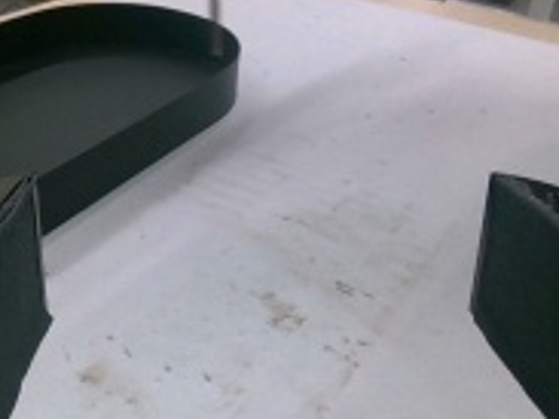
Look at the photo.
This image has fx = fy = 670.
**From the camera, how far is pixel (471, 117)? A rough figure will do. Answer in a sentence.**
Looking through the camera, pixel (471, 117) is about 42 cm away.

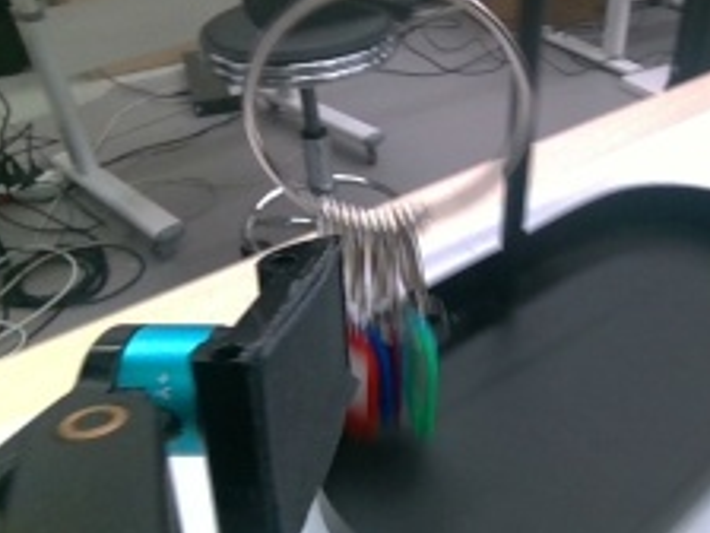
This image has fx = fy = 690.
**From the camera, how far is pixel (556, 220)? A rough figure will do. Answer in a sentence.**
Looking through the camera, pixel (556, 220) is about 37 cm away.

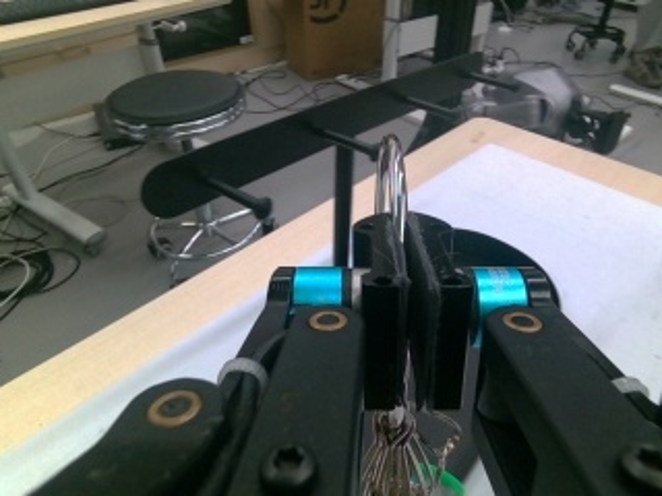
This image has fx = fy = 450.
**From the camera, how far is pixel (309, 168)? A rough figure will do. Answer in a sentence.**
Looking through the camera, pixel (309, 168) is about 181 cm away.

